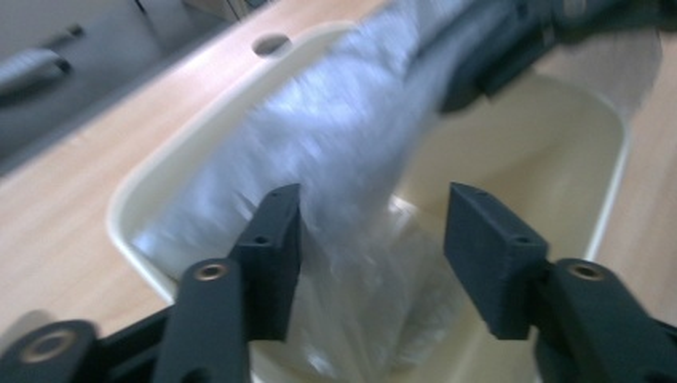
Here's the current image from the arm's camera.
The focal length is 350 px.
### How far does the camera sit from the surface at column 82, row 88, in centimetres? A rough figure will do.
Around 148 centimetres.

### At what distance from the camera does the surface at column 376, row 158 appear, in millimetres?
Somewhere near 103 millimetres.

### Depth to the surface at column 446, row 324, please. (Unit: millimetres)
It's roughly 228 millimetres from the lens.

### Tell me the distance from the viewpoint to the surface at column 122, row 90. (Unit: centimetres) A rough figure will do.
144 centimetres from the camera.

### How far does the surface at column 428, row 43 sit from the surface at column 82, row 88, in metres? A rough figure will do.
~1.81 metres

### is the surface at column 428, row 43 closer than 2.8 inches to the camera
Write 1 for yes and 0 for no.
0

